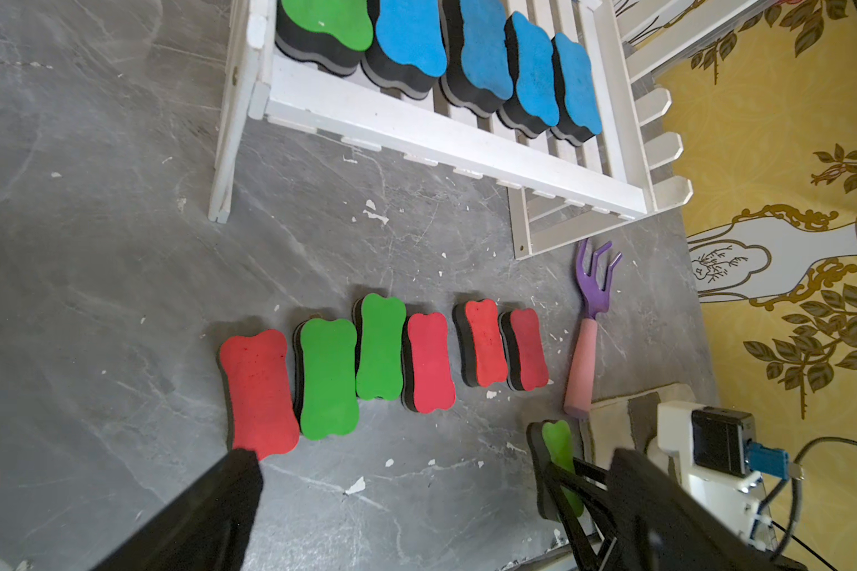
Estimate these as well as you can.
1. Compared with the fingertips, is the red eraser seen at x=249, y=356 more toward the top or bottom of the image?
top
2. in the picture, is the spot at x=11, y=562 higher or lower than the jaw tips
lower
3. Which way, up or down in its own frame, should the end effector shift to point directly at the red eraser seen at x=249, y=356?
down
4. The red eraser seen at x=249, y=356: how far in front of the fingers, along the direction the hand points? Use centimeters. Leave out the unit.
12
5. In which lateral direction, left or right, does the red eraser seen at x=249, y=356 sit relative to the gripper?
left
